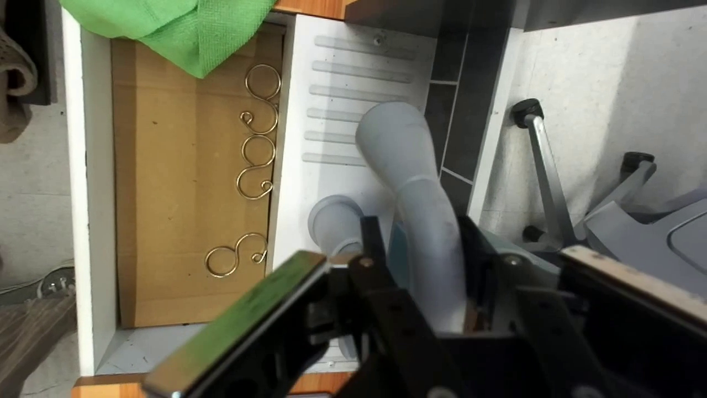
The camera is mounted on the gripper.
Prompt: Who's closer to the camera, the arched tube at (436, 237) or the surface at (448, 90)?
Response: The closer one is the arched tube at (436, 237).

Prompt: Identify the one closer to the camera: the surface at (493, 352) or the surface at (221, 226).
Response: The closer one is the surface at (493, 352).

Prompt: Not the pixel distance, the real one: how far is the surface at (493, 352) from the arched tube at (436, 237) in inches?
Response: My estimate is 2.3 inches.

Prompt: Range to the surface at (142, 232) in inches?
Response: Depth: 16.1 inches.

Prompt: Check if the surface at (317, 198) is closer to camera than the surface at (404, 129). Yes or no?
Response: no

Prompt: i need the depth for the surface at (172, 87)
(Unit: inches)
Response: Depth: 14.9 inches.

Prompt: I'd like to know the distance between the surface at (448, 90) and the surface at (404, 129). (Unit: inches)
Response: Approximately 6.1 inches.

